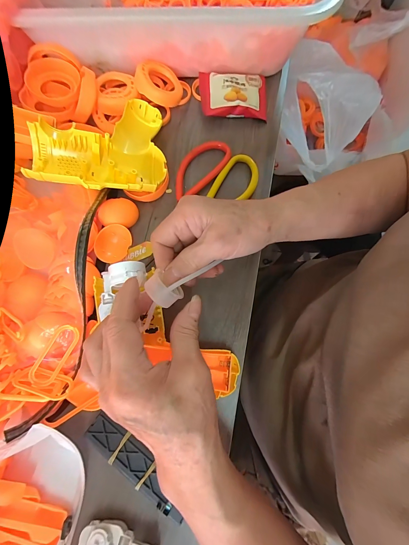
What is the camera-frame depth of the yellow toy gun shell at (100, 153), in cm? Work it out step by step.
Opposite edges: (21, 168), (165, 176)
Physical span parallel to the image plane ≈ 16.0 cm
Span in the image = √((165 − 21)² + (176 − 168)²) = 144 px
Focal length ≈ 240 px
Depth = focal length × physical span ÷ span in the image = 240 × 16.0 ÷ 144 = 26.7 cm
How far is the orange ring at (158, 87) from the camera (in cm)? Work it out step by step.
Opposite edges: (134, 84), (181, 84)
Physical span parallel to the image plane ≈ 5.7 cm
Span in the image = 181 − 134 = 47 px
Depth = focal length × physical span ÷ span in the image = 240 × 5.7 ÷ 47 = 29.1 cm
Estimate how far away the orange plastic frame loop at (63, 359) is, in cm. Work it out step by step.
Opposite edges: (69, 325), (33, 381)
Physical span parallel to the image plane ≈ 5.8 cm
Span in the image = √((69 − 33)² + (381 − 325)²) = 67 px
Depth = focal length × physical span ÷ span in the image = 240 × 5.8 ÷ 67 = 20.8 cm
